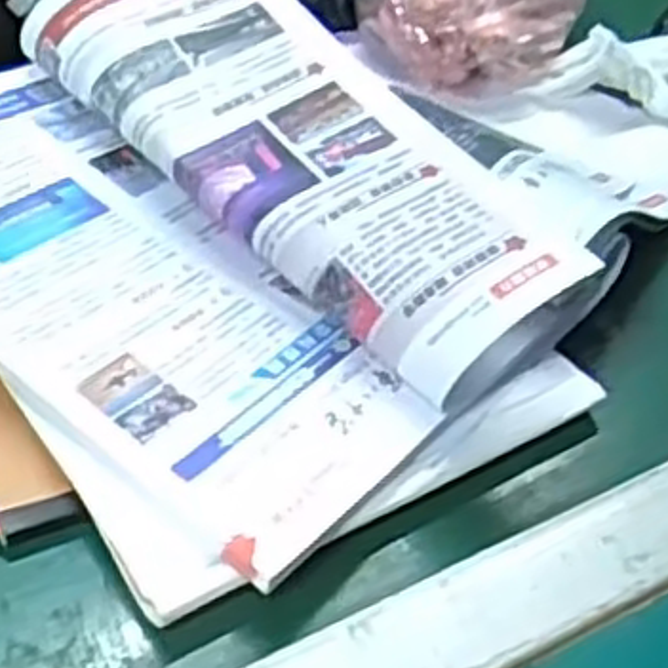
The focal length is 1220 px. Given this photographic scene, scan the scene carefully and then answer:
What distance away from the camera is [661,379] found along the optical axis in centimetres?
50.7

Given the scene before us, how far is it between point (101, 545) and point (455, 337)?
142 millimetres

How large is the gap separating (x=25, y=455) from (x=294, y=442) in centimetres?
9.7

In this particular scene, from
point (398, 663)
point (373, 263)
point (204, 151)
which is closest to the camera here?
point (398, 663)

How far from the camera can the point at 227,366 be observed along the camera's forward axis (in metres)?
0.462

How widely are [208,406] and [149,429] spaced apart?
0.078 ft

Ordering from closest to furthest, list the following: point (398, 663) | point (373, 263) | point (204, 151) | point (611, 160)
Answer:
point (398, 663) → point (373, 263) → point (204, 151) → point (611, 160)

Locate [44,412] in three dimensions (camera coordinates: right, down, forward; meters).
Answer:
(-0.105, 0.028, 0.440)

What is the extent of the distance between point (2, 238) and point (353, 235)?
14.7cm

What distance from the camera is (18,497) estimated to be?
1.403ft

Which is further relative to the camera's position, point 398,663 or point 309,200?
point 309,200

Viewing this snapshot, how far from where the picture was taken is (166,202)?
1.736 ft

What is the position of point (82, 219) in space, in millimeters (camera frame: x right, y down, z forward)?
(-107, -48, 514)

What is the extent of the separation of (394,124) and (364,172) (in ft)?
0.108

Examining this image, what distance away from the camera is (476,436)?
1.496 ft

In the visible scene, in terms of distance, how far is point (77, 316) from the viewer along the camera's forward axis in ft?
1.547

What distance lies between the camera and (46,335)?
46.2 cm

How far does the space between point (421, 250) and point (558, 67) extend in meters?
0.229

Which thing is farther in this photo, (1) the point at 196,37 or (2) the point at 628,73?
(2) the point at 628,73

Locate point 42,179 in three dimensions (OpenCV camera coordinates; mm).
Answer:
(-127, -67, 525)

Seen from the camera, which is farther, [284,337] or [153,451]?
[284,337]

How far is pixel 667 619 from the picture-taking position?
1.356 ft

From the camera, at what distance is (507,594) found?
1.361 feet
